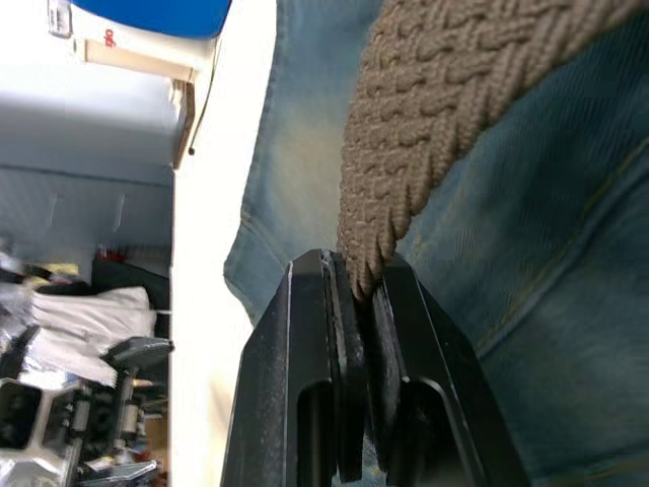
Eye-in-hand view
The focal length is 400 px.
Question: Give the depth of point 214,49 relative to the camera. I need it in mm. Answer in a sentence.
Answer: The distance between the camera and point 214,49 comes out to 596 millimetres.

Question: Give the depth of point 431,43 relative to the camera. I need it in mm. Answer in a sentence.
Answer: The distance between the camera and point 431,43 comes out to 62 millimetres.

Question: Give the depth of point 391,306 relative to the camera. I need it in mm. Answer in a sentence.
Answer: The distance between the camera and point 391,306 comes out to 65 millimetres.

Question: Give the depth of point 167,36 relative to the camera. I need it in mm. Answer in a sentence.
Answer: The distance between the camera and point 167,36 comes out to 567 millimetres.

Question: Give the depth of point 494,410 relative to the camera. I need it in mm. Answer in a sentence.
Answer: The distance between the camera and point 494,410 comes out to 56 millimetres.

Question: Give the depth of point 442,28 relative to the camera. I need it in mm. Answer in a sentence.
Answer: The distance between the camera and point 442,28 comes out to 61 millimetres.

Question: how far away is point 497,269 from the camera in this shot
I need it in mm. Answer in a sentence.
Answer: The camera sees point 497,269 at a depth of 116 millimetres.

